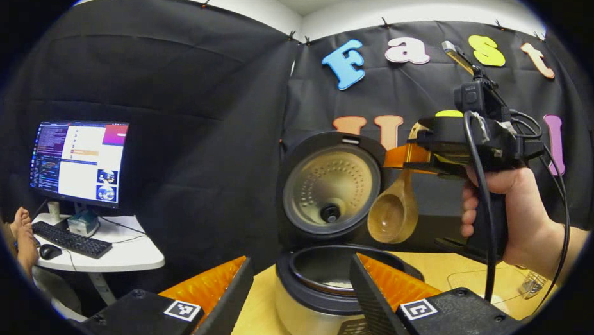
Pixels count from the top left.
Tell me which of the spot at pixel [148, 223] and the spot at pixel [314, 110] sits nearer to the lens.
the spot at pixel [148, 223]
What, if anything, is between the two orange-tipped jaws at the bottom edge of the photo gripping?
The jaws at the bottom edge are spread apart and not gripping anything.
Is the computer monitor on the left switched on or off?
The monitor is switched on.
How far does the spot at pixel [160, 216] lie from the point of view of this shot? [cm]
69.0 cm
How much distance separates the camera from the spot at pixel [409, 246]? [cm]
64.6 cm
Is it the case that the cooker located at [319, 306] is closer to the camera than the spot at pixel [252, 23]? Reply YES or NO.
YES
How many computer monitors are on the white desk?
There is one computer monitor on the white desk.
